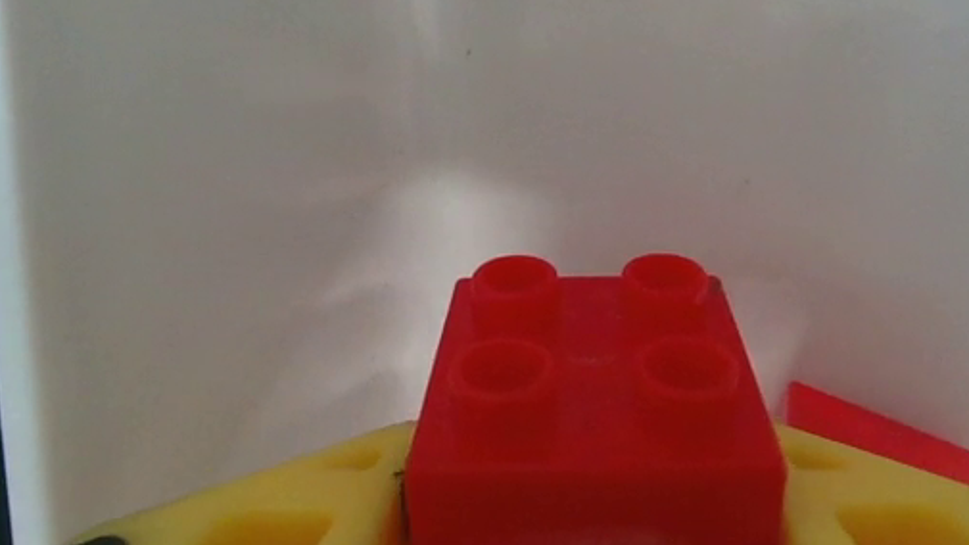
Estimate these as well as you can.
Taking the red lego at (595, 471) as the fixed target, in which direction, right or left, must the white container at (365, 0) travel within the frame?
Right.
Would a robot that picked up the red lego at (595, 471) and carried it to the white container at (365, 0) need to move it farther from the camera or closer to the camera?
Farther.
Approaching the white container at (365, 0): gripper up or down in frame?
Up.
